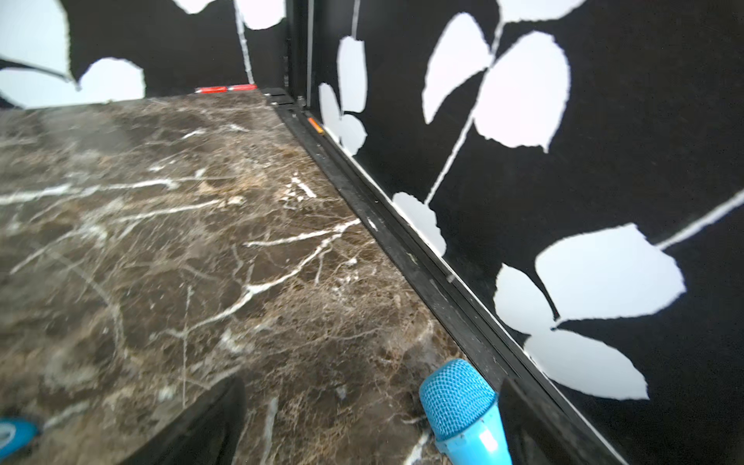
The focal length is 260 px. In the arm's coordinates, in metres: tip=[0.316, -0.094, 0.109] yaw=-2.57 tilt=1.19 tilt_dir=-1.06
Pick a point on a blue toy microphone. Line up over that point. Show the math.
Blue toy microphone: pixel (458, 398)
Spot straight below the gripper: (344, 430)
Gap right in the picture ~ 0.062 m
Gap up in the picture ~ 0.012 m
Picture right, in the arm's axes = (cos(yaw), sin(yaw)) = (cos(-2.57), sin(-2.57)) = (-0.841, -0.541)
Picture up, in the arm's axes = (-sin(yaw), cos(yaw)) = (0.541, -0.841)
Move = gap right * picture right + gap up * picture up = 0.062 * (-0.841, -0.541) + 0.012 * (0.541, -0.841) = (-0.046, -0.044) m
New position = tip + move = (0.316, -0.094) + (-0.046, -0.044) = (0.270, -0.138) m
Length of the move = sqrt((-0.046)**2 + (-0.044)**2) = 0.064 m
Lined up before moving (within 0.02 m)? 0.064 >= 0.02, so no
